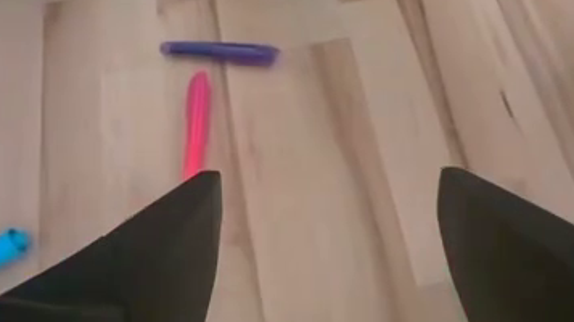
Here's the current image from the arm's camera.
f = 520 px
If the gripper ignored the item closer to the image's bottom edge, which of the purple marker at (219,52) or the pink marker at (195,124) would it pick?
Answer:
the purple marker
If you spun the picture half a turn, which of the pink marker at (195,124) or the purple marker at (219,52) would sit lower in the frame?
Answer:
the purple marker
